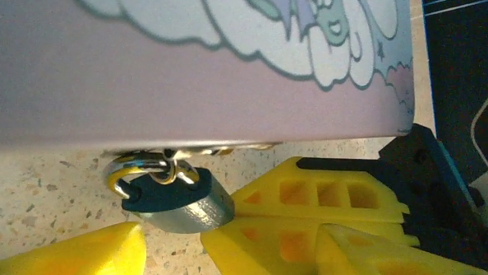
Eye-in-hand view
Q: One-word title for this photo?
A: Gripper
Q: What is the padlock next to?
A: A pale box with cartoon clouds
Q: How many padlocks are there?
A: There is one padlock.
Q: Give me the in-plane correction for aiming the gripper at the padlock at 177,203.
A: left: 0.5 inches and up: 0.7 inches
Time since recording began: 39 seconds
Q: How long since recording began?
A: It has been 39 seconds since recording began.
